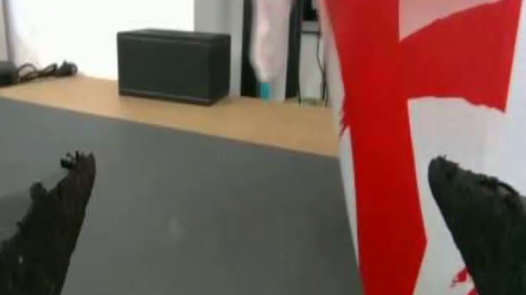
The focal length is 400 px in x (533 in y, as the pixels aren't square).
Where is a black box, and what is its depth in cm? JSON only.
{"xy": [167, 64], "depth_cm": 76.5}
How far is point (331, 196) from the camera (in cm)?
44.2
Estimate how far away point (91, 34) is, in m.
0.958
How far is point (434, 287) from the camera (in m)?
0.184
